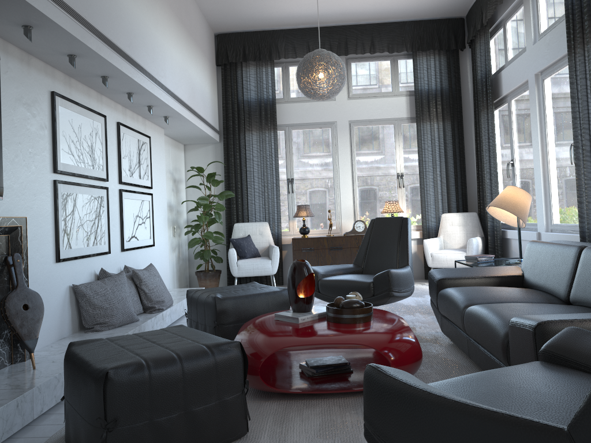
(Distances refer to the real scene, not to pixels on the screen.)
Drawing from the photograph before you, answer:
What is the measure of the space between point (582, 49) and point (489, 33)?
7.08 ft

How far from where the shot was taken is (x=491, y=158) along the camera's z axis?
5772mm

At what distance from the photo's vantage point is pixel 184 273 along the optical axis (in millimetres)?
6500

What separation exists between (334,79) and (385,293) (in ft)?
8.49

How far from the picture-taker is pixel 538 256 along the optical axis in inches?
126

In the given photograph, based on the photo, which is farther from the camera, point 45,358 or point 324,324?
point 45,358

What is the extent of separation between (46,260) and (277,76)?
4.35 metres

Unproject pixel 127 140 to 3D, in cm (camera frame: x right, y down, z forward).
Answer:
(-147, -53, 447)

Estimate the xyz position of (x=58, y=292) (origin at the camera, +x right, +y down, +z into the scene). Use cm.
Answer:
(-149, 58, 322)

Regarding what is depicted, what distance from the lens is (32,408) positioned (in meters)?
2.22

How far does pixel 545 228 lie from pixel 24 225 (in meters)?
4.25

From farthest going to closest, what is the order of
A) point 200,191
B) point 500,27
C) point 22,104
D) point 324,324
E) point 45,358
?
1. point 200,191
2. point 500,27
3. point 22,104
4. point 45,358
5. point 324,324

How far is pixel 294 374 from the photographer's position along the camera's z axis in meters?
2.71

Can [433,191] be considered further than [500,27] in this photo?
Yes

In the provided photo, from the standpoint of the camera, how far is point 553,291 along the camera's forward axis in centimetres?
289

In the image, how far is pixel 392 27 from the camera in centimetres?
649

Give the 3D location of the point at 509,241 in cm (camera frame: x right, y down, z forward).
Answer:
(236, 44, 562)

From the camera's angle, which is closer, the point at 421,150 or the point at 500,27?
the point at 500,27

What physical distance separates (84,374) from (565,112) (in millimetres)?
4187

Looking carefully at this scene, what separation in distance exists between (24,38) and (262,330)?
6.65 ft

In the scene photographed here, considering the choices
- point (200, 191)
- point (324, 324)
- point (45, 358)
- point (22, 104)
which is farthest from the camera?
point (200, 191)

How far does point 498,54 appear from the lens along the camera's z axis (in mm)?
5863

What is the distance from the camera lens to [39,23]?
259cm
